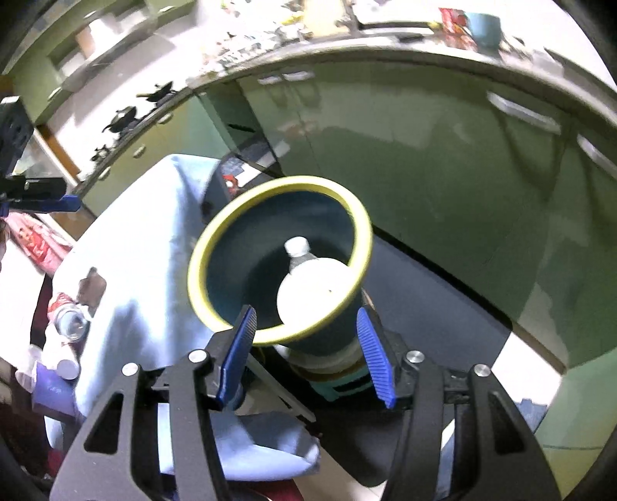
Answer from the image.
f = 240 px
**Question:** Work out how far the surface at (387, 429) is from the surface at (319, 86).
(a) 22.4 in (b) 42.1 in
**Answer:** (b) 42.1 in

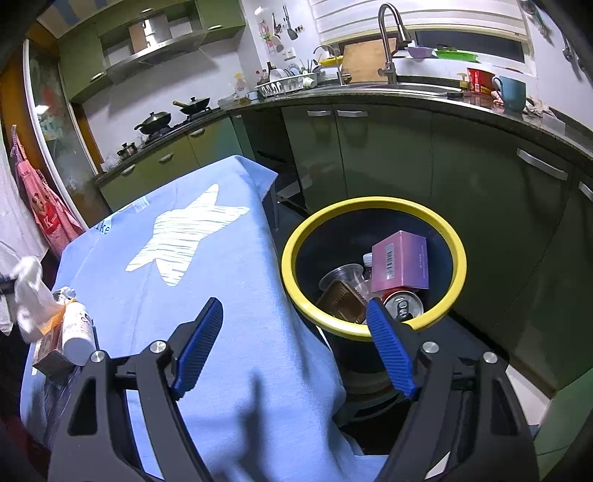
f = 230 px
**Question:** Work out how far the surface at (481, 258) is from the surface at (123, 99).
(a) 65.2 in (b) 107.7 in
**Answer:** (b) 107.7 in

